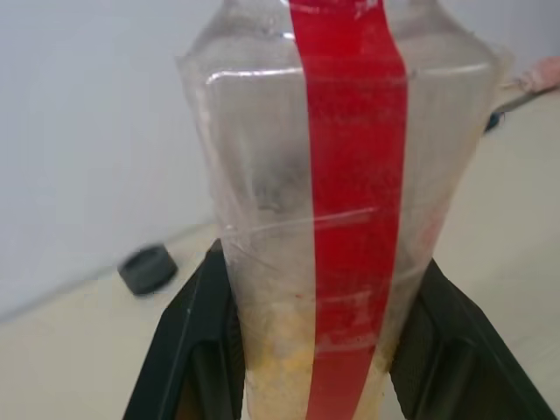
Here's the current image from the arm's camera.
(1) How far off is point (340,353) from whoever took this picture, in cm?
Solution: About 6.6 cm
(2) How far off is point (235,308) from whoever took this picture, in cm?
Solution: About 6.7 cm
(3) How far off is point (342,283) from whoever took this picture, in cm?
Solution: About 6.0 cm
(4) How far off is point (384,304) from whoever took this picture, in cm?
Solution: About 6.3 cm
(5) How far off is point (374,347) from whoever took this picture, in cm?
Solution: About 6.7 cm
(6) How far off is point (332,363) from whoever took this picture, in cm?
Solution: About 6.7 cm
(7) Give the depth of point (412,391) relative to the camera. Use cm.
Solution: About 6.6 cm
